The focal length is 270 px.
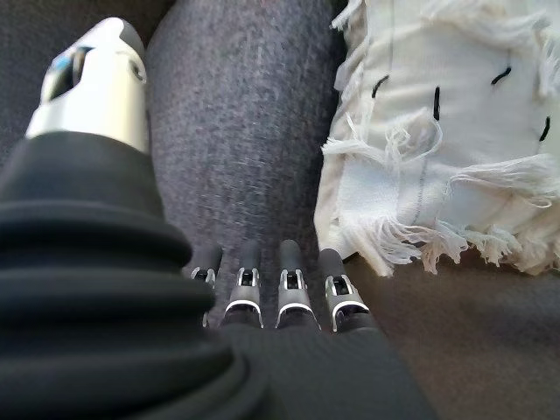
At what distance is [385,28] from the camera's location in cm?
23.4

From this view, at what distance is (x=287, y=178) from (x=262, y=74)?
0.113 metres

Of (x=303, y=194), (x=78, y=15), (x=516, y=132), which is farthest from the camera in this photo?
(x=78, y=15)

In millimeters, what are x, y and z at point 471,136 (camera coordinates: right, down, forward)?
(150, -41, 195)

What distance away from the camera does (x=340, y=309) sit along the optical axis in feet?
0.360

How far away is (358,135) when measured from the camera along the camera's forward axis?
0.226 metres

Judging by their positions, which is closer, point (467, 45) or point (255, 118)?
point (467, 45)

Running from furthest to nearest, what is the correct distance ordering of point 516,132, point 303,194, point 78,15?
1. point 78,15
2. point 303,194
3. point 516,132

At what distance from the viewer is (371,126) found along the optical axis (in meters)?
0.222

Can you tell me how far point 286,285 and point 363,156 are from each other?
136 mm

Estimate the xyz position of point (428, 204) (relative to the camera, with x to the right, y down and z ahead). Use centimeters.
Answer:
(12.3, 0.7, 20.0)

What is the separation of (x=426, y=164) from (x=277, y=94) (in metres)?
0.150

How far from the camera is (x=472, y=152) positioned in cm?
19.5

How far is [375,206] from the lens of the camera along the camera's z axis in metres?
0.203

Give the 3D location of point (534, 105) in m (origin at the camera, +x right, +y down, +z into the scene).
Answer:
(0.191, -0.062, 0.191)

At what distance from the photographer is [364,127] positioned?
0.224 meters

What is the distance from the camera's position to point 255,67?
29.3 centimetres

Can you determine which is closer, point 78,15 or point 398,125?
point 398,125

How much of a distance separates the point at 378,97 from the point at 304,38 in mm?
108

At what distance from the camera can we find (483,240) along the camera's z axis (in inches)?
8.79

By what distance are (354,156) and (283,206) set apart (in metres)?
0.081

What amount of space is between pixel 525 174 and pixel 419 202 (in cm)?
7.5
